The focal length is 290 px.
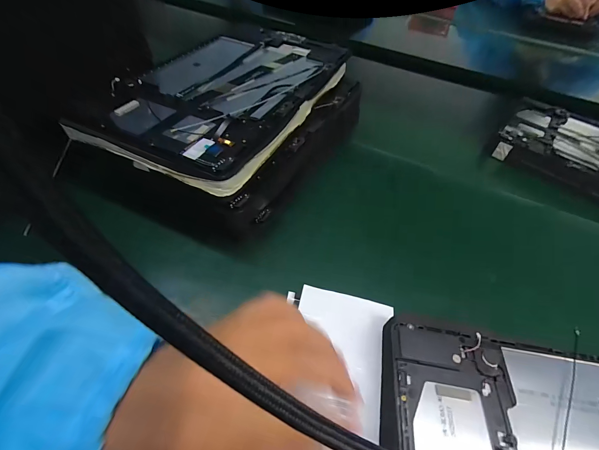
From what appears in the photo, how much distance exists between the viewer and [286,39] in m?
0.33

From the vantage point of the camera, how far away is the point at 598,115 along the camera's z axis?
2.451 ft

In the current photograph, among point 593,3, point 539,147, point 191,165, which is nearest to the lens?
point 191,165

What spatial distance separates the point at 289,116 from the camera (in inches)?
9.48

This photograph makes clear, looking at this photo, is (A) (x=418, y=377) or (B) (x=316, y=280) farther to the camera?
(B) (x=316, y=280)

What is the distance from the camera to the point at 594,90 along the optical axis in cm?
88.0

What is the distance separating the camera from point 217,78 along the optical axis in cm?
27.3

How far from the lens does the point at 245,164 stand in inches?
8.05

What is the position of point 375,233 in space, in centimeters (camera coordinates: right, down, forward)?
(7.2, 0.7, 27.9)

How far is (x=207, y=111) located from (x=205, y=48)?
0.14 meters

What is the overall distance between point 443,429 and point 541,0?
110.0 centimetres

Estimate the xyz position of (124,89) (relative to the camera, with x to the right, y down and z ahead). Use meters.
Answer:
(-0.147, -0.114, 0.248)

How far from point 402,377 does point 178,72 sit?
30.7cm

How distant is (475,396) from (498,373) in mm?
20

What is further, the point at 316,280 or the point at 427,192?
the point at 427,192

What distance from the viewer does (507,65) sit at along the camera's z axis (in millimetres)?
1025

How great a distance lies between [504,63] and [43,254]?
1.34 m

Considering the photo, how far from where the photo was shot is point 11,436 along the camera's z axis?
110 mm

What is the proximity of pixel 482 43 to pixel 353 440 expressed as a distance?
120.9 cm

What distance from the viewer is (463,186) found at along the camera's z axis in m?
0.32

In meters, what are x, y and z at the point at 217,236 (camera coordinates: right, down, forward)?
(-0.072, 0.010, 0.257)

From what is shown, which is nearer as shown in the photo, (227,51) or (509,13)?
(227,51)

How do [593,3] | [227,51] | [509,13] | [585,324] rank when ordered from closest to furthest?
1. [585,324]
2. [227,51]
3. [593,3]
4. [509,13]
